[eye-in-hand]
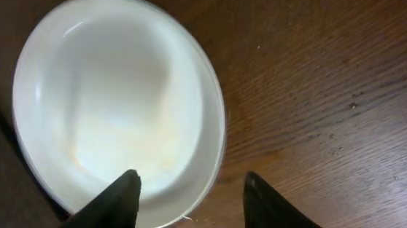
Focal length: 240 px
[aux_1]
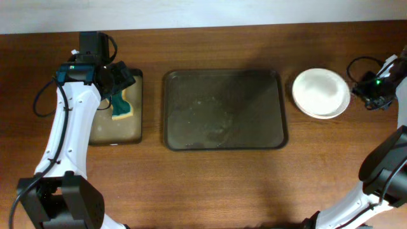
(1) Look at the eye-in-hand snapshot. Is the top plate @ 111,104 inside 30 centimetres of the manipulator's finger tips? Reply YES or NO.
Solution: YES
